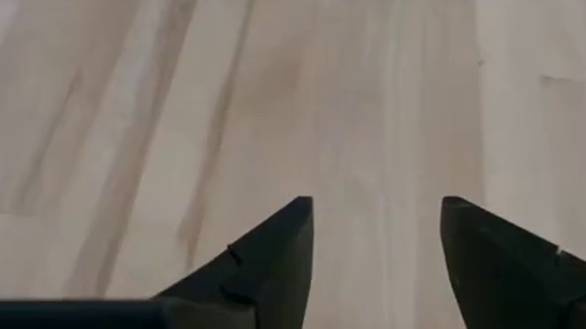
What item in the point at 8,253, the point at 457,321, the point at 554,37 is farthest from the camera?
the point at 554,37

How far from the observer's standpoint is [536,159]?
28.8 centimetres

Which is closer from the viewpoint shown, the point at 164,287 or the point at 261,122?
the point at 164,287

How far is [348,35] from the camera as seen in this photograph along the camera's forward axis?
1.100 feet

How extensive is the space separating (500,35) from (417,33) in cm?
6.9

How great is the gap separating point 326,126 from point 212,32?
0.123 m

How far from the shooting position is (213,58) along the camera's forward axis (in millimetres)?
333

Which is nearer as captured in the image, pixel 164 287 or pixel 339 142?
pixel 164 287

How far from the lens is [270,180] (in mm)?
294

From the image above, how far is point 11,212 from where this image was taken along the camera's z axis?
11.62 inches

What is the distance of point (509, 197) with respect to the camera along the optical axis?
27.9 cm

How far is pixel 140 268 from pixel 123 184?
59 mm

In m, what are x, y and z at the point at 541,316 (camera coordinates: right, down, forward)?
(0.037, 0.023, 0.061)

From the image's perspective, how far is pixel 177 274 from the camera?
274 millimetres

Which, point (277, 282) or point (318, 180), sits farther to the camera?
point (318, 180)

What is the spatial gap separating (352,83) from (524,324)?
10.49 inches

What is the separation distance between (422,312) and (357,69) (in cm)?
17.8

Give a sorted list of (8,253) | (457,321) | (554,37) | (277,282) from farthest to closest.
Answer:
(554,37) > (8,253) > (457,321) > (277,282)

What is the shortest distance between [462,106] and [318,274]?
0.528ft

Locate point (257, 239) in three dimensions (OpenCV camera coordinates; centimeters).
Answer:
(-0.6, 1.4, 8.1)

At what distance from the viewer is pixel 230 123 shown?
0.311 metres

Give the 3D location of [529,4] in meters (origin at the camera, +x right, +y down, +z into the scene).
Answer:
(0.202, -0.137, 0.339)

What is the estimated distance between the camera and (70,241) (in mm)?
286
